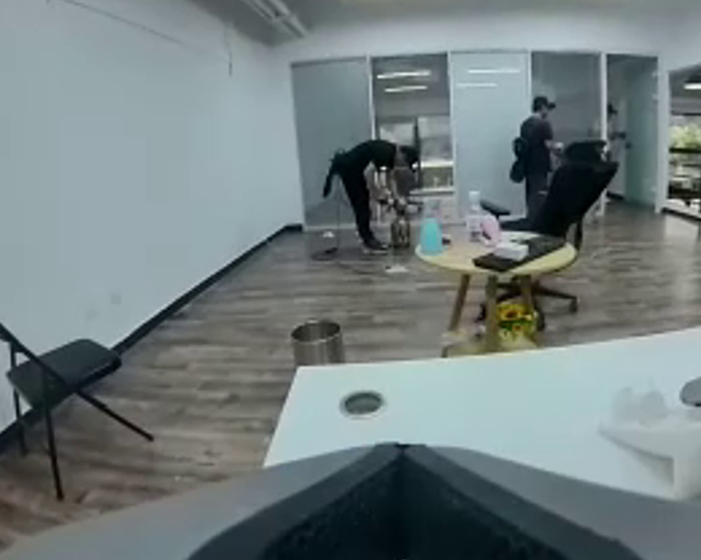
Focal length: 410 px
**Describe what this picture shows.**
An office-like room with a wood-look floor and glass partitions, where two people in dark clothes stand at the back behind a small round wooden table, a black office chair, a metal bin and a white tabletop, with a black folding chair at the left.

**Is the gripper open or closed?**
Can't tell from this view

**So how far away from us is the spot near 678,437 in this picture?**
0.34 meters

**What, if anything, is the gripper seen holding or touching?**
No object can be seen in the gripper's grasp or touching it.

